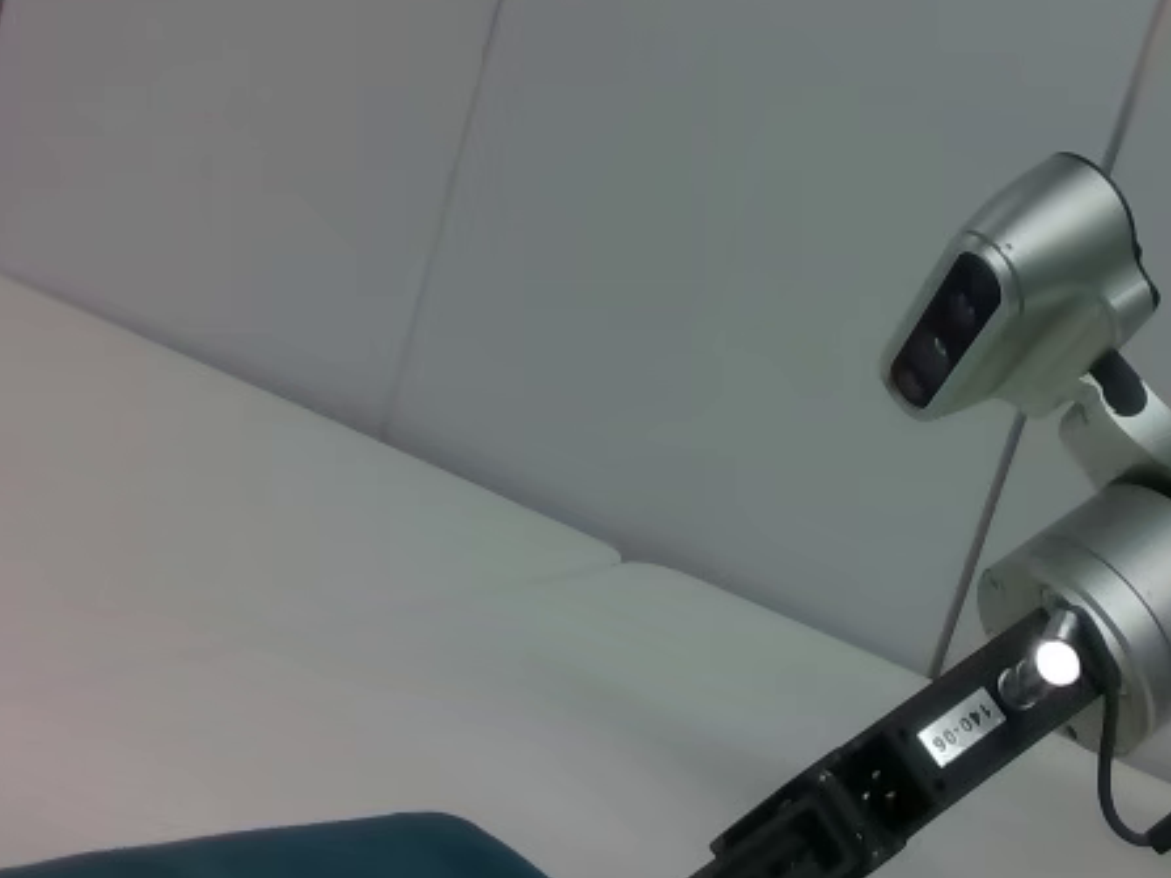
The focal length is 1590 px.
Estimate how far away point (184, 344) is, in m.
1.084
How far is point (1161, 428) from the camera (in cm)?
49.1
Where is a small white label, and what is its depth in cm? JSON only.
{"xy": [962, 727], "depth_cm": 41.7}
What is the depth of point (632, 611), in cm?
82.1
